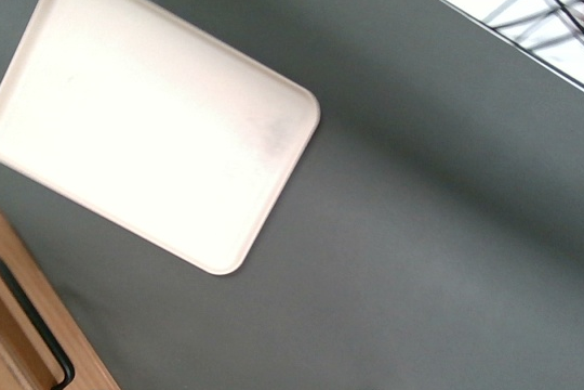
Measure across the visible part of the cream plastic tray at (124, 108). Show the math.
Actual span: about 38.5 cm
Opposite edges: (16, 51), (280, 190)
Span in pixels = sqrt((280 - 16)^2 + (190 - 51)^2) = 298 px
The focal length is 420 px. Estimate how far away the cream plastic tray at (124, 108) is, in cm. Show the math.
Distance from the camera = focal length * actual span / span in pixels = 420 * 38.5 / 298 = 54.3 cm
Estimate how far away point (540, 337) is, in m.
0.576
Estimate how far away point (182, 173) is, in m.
0.549
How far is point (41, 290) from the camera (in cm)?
53.6
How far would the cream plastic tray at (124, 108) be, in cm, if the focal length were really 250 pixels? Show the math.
Distance from the camera = focal length * actual span / span in pixels = 250 * 38.5 / 298 = 32.3 cm
